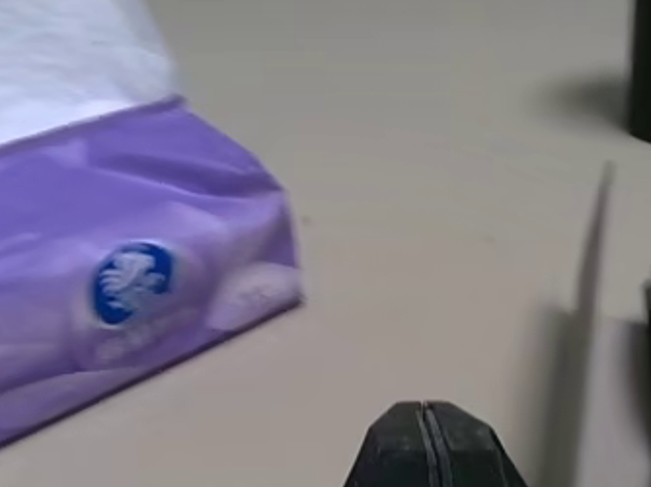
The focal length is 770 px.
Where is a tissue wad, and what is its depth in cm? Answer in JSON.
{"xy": [78, 258], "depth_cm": 21.7}
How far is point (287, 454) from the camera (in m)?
0.215
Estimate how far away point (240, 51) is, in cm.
56.4
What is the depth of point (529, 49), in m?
0.501
